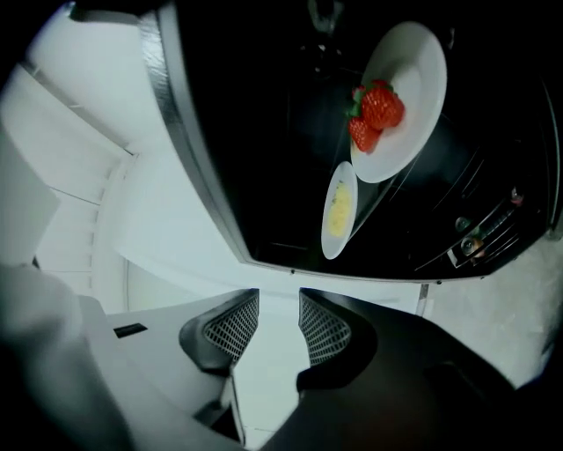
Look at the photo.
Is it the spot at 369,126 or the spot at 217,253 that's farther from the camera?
I think the spot at 217,253.
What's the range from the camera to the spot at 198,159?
I'd say 8.6 centimetres.
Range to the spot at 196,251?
66.1 centimetres, roughly.
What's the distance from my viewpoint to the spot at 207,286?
Roughly 62.6 centimetres.
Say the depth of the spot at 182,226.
It's about 69.1 centimetres away.
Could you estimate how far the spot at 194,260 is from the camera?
65.5 centimetres, roughly.
